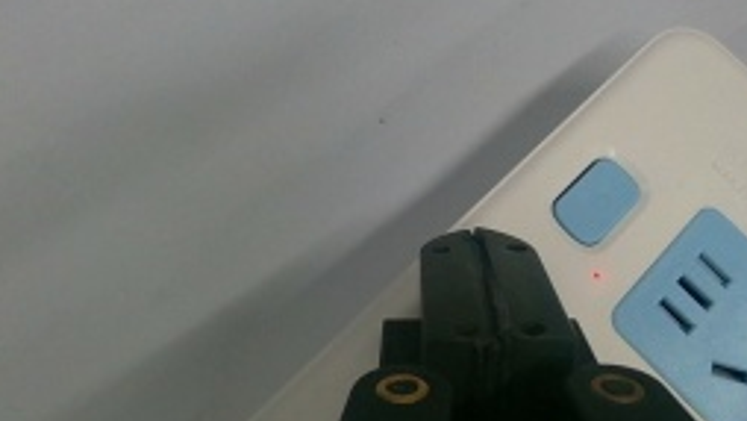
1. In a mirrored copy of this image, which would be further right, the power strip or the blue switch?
the blue switch
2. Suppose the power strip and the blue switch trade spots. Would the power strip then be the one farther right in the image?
no
